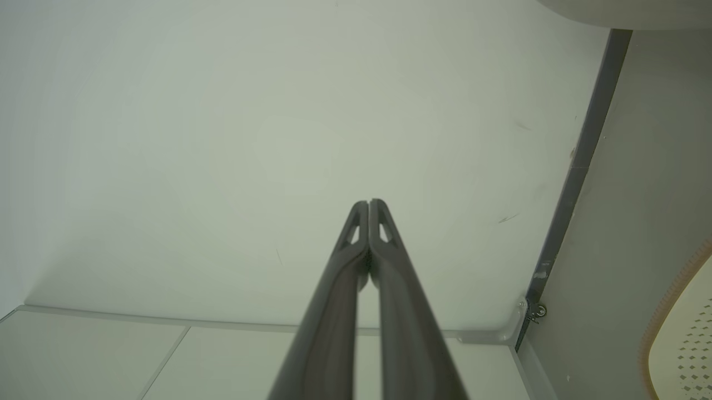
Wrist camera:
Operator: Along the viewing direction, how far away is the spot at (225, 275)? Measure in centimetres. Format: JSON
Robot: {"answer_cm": 95.8}
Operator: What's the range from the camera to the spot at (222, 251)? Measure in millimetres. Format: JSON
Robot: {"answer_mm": 901}
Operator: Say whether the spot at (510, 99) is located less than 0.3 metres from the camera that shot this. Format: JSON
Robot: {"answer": false}
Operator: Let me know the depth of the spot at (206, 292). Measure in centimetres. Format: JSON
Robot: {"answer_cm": 101.0}
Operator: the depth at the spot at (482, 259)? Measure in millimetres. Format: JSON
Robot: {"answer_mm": 887}
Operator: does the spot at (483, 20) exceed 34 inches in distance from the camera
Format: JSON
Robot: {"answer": false}
